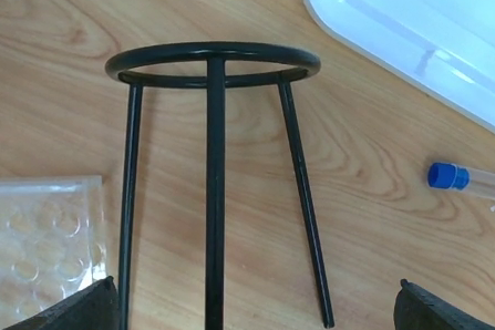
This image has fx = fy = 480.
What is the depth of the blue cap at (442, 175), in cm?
23.4
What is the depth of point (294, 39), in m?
0.226
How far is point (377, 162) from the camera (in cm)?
24.0
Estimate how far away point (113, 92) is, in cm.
22.3
